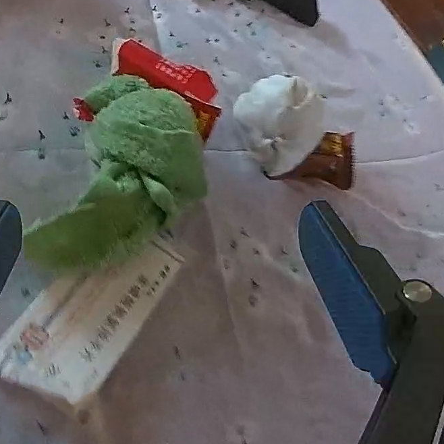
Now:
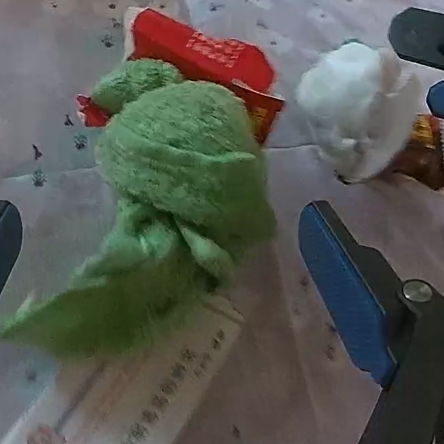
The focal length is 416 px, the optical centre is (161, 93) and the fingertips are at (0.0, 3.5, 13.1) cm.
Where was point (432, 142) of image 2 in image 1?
[342, 153]
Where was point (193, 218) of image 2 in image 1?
[151, 171]
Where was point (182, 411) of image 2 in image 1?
[136, 322]
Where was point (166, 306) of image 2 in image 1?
[130, 231]
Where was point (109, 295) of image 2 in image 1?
[92, 218]
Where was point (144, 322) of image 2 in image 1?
[115, 241]
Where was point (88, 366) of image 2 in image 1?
[70, 278]
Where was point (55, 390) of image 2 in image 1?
[44, 299]
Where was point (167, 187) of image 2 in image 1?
[136, 150]
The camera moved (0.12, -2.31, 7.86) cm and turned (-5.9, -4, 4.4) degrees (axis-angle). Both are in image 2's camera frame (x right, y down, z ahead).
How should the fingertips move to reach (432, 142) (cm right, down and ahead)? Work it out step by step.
Same point in image 1: (342, 153)
Lens distortion: too large to triangulate
Depth by eye ≈ 19.5 cm
Right of the camera ≈ 15.1 cm
Down from the camera ≈ 2.7 cm
Offset = (right, down, depth) - fingertips = (15.1, 2.7, 19.5) - (0.0, 3.5, 13.1) = (15.1, -0.8, 6.4) cm
Between the fingers? no
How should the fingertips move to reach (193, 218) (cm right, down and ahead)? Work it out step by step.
Same point in image 1: (151, 171)
Lens distortion: small
Corrected for the turn = (151, 171) rotated by (5.9, 4, -4.4) degrees = (184, 127)
Parallax in y = 127 - 218 = -91 px
Pixels from centre = 127 - 93 = 34 px
Depth = (focal length × move down - pixels from centre × move ahead) / parallax = (416 × (-2.31) - 34 × 7.86) / (-91) = (-960.96 - 267.24) / (-91) = -1228.2 / (-91) = 13.5 cm
Right of the camera ≈ 1.1 cm
Down from the camera ≈ 4.2 cm
Offset = (right, down, depth) - fingertips = (1.1, 4.2, 13.5) - (0.0, 3.5, 13.1) = (1.1, 0.7, 0.4) cm
Between the fingers? yes
